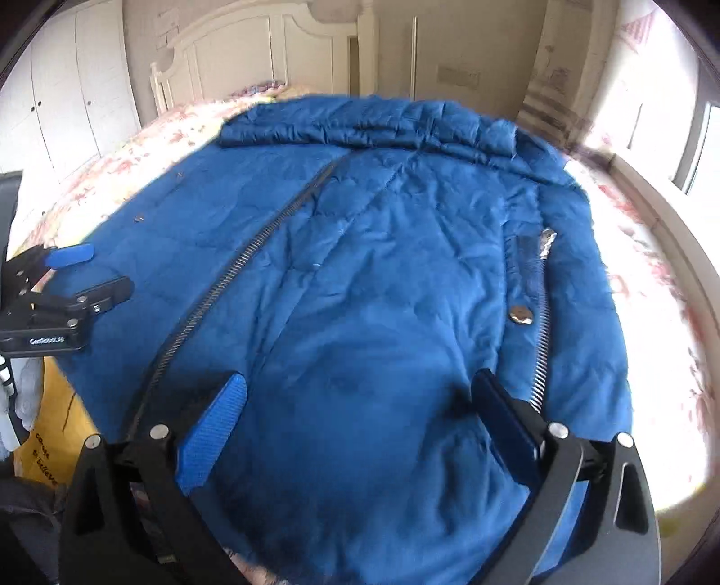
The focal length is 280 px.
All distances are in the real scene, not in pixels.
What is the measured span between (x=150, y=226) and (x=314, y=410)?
0.258 metres

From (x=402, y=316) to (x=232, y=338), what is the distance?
0.096m

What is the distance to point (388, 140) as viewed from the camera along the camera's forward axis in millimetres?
290

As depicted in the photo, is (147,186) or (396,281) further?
(147,186)

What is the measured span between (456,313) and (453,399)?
0.050 meters

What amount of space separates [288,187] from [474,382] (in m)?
0.226

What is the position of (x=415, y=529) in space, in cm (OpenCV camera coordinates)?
(2.4, 9.8, 8.5)

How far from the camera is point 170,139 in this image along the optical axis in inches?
14.44

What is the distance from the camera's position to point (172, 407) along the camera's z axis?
0.375ft

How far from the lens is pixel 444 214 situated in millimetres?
207

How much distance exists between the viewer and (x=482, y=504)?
0.293 feet

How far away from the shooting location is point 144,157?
0.328 metres

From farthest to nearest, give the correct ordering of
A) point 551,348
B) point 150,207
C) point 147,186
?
1. point 147,186
2. point 150,207
3. point 551,348

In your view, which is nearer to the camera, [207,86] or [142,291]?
[142,291]

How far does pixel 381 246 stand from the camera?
0.605ft

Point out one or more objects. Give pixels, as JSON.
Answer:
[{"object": "yellow bag", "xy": [49, 427]}]

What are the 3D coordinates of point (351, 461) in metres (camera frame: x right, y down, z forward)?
(-0.003, 0.071, 0.105)

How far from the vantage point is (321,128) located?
0.317 m
